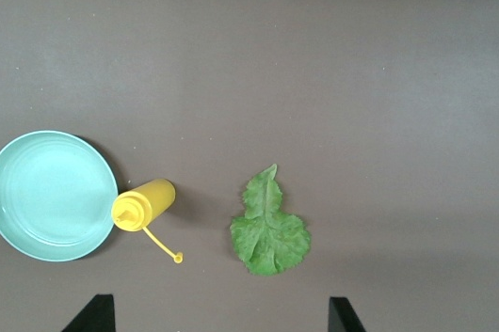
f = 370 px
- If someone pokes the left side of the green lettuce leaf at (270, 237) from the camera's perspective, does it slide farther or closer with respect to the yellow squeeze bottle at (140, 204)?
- farther
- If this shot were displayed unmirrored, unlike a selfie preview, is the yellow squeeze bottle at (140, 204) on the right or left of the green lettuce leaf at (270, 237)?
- left
